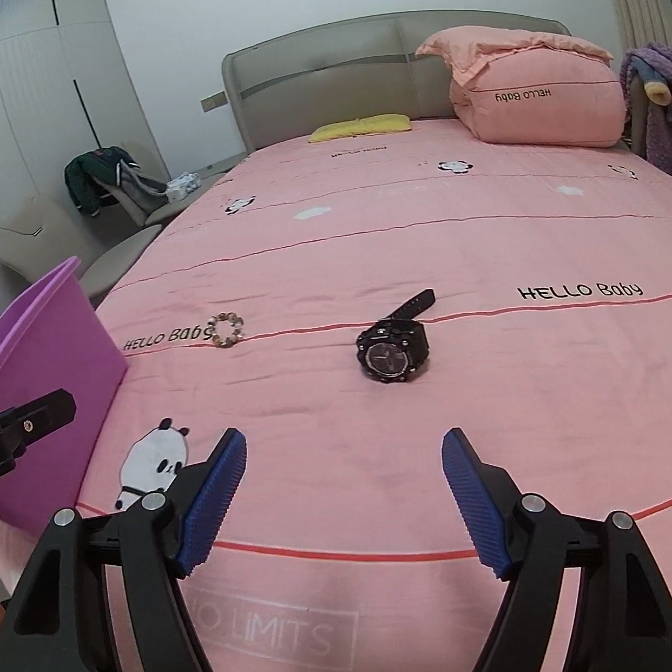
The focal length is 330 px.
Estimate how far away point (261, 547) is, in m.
0.215
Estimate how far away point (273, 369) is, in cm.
34.9
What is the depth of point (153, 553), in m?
0.055
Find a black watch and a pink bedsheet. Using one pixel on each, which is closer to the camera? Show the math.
Black watch: at (392, 350), depth ≈ 29.2 cm
Pink bedsheet: at (584, 279), depth ≈ 34.0 cm
Compare the depths: 29.2 < 34.0
Closer to the camera: black watch
